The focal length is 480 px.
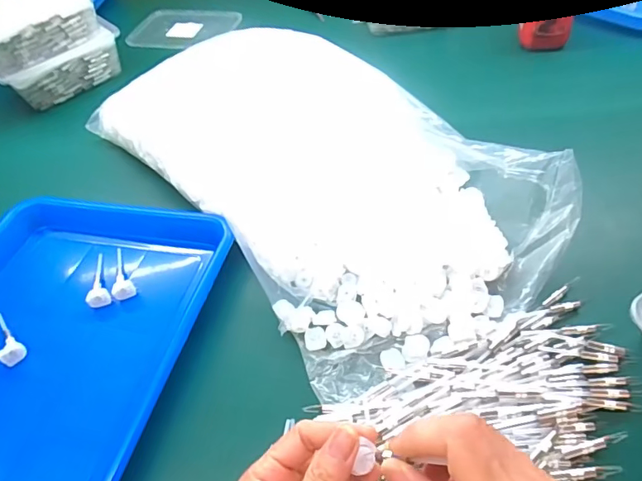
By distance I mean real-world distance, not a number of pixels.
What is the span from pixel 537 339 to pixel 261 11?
706 mm

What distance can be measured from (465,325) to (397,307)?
0.06 metres

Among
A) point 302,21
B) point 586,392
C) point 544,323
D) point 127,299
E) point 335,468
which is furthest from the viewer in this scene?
point 302,21

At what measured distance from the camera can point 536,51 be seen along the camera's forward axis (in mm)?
654

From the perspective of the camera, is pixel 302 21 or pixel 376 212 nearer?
pixel 376 212

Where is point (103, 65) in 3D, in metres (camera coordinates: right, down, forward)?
(-0.313, -0.254, 0.720)

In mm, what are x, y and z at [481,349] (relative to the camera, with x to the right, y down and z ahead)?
(122, 83, 359)

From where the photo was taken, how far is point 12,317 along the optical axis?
45.0cm

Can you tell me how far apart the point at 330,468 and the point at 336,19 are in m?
0.70

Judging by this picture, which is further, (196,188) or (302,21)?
(302,21)

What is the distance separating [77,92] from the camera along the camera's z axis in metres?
0.71

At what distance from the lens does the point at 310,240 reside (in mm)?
457

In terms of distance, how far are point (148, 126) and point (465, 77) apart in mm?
435

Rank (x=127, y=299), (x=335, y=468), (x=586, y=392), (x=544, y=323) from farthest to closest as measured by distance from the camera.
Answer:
(x=127, y=299)
(x=544, y=323)
(x=586, y=392)
(x=335, y=468)

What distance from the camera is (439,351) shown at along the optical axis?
0.37 meters

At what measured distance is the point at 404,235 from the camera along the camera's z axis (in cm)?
45.5

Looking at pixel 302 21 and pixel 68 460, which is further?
pixel 302 21

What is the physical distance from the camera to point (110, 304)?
0.45 meters

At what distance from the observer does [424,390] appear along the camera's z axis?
33.9 centimetres

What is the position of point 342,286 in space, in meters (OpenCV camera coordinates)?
(0.019, 0.040, 0.421)

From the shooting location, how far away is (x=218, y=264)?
437 mm

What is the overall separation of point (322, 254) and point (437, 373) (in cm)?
15.3

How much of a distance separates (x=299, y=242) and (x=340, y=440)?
0.739 feet
